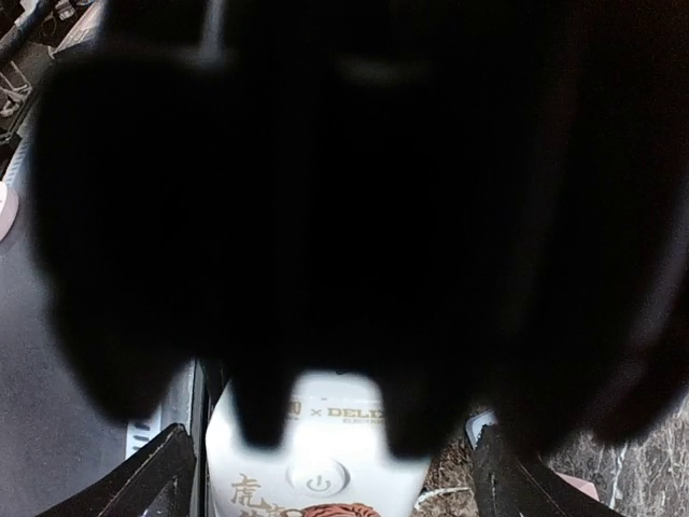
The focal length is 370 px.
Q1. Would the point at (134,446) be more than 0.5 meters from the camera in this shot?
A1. Nope.

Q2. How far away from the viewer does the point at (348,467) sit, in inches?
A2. 3.0 inches.

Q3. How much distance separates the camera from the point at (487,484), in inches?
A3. 3.2 inches.

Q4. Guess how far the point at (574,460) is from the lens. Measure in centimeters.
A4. 24.7 centimeters.

